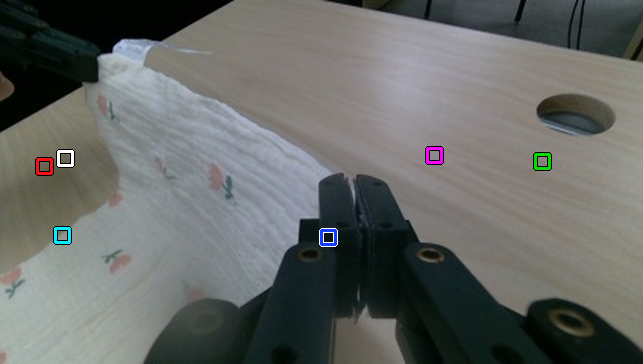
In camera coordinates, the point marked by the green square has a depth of 0.23m.
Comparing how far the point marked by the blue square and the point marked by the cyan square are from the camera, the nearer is the point marked by the blue square.
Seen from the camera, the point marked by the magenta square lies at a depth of 0.25m.
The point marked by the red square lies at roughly 0.38m from the camera.
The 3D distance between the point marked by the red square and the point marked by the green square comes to 0.49m.
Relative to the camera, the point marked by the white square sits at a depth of 0.38m.
